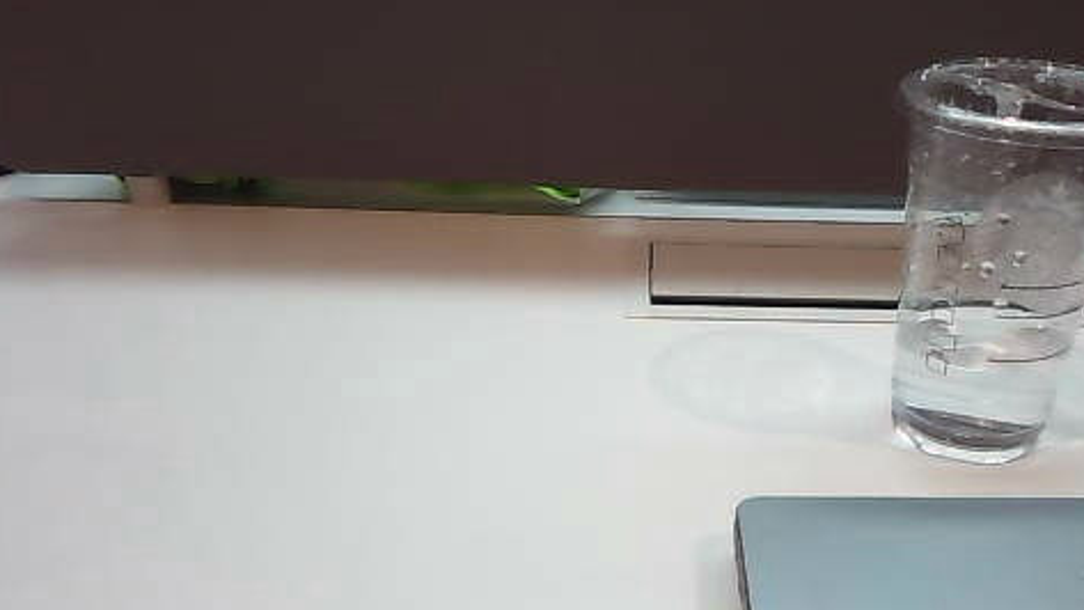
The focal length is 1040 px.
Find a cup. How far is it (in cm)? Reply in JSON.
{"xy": [1025, 145], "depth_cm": 35.9}
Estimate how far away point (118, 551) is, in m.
0.366
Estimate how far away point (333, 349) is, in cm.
50.6
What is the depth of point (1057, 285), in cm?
39.2
